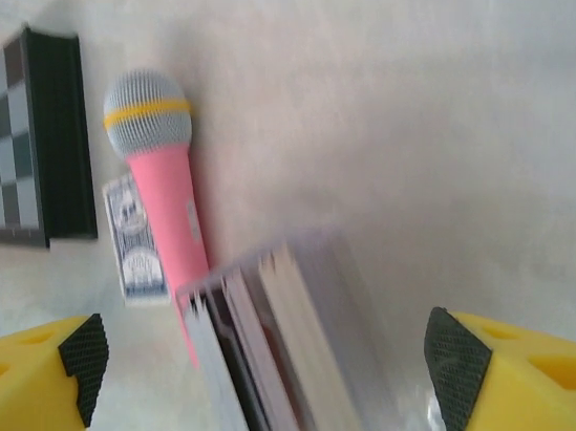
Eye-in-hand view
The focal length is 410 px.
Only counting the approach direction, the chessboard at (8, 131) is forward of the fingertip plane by 0.276 m.
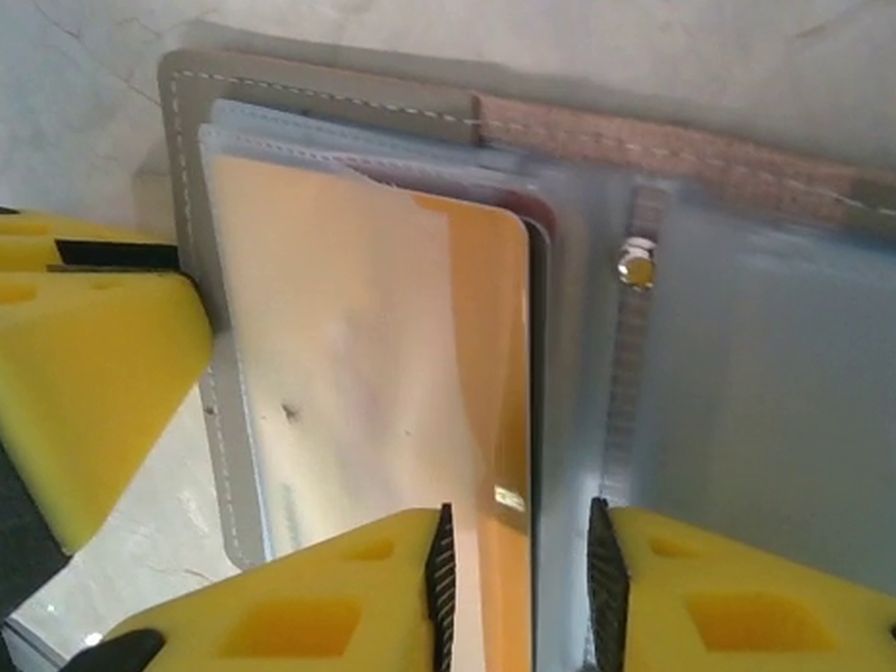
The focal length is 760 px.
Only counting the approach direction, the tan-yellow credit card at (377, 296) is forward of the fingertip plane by 0.025 m.
